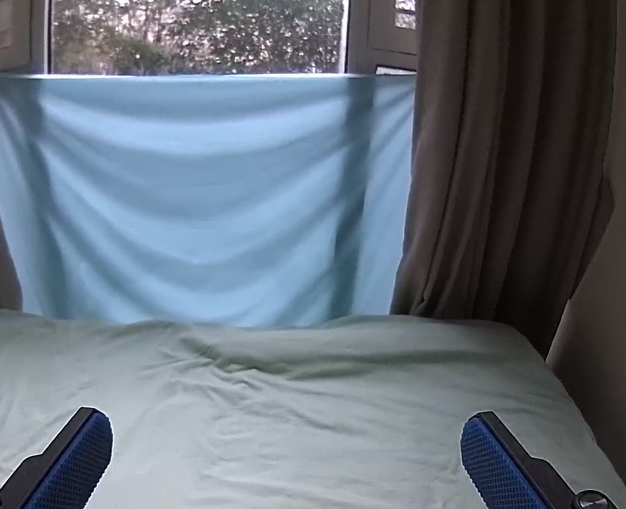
- Quick one: depth of the pale green bed sheet located at <288, 409>? In inches, please. Tell me briefly.
- Roughly 30.5 inches from the viewpoint.
- What is the depth value of the light blue cloth located at <194, 198>? In inches, please. Tell me briefly.
- The light blue cloth located at <194, 198> sits about 40.7 inches away.
- How much distance separates the camera from the point at <150, 275>? In inches, please. Tell me briefly.
- Roughly 42.4 inches from the viewpoint.
